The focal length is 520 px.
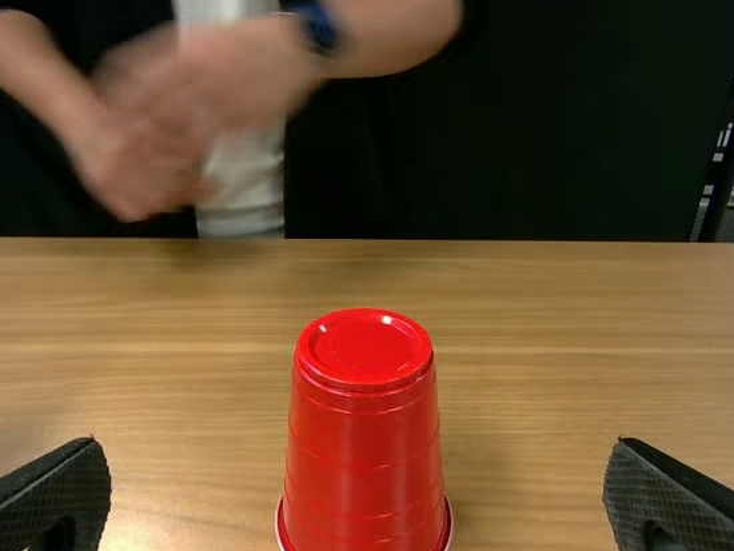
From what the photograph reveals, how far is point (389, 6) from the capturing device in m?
0.45

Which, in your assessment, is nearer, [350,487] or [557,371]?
[350,487]

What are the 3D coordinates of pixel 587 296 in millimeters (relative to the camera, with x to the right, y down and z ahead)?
(217, 21, 513)

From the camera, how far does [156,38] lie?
0.61m

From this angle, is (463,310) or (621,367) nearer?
(621,367)

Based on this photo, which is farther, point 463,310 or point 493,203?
point 493,203

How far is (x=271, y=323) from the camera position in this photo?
0.47m

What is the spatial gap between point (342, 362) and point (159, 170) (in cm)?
29.1

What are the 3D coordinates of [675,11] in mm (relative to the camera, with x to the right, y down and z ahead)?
(476, -408, 804)

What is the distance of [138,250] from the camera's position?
0.61 meters

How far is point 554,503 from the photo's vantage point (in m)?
0.29

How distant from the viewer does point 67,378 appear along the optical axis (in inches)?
15.34

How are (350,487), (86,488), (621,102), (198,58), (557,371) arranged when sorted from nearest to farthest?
(86,488) → (350,487) → (198,58) → (557,371) → (621,102)

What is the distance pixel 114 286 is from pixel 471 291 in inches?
14.41

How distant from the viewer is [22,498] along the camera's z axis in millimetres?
71

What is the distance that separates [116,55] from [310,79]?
14.07 inches

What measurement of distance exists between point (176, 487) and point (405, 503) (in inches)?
5.75

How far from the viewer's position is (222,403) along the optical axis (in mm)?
367

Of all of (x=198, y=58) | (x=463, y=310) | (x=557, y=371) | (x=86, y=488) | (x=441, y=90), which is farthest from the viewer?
(x=441, y=90)

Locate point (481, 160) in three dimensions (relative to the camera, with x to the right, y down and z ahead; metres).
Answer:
(0.183, -0.185, 0.839)

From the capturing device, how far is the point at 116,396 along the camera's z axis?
372 millimetres

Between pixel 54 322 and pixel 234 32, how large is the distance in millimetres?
302

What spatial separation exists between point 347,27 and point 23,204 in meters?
0.60
